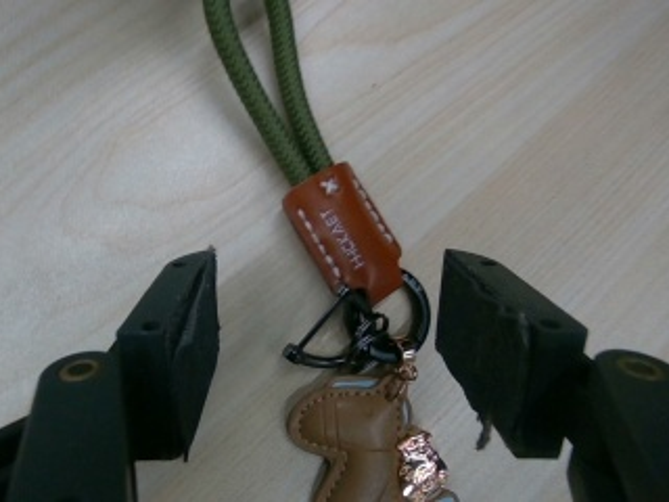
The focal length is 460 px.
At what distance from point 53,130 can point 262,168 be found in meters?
0.058

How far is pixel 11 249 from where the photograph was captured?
0.111 m

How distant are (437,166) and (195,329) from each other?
0.097m

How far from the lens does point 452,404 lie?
0.140m

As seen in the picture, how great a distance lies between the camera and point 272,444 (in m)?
0.124

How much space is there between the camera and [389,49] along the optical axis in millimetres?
147

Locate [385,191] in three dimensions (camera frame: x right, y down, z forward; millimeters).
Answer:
(15, -18, 141)

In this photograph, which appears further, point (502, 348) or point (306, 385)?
point (306, 385)

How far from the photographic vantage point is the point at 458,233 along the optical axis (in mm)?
147

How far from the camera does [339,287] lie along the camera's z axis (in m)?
0.123

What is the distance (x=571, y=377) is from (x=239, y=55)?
0.102 meters

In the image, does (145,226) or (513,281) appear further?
(145,226)

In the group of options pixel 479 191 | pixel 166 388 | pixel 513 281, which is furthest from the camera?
pixel 479 191

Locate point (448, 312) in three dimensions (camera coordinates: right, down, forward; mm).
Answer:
(24, 13, 99)

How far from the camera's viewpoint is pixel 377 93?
144 millimetres

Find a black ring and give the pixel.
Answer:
[352,331]

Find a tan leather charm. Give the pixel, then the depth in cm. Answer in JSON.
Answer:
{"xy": [348, 429], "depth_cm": 12.5}

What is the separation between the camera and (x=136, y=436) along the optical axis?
69mm

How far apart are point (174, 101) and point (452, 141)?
0.285 feet
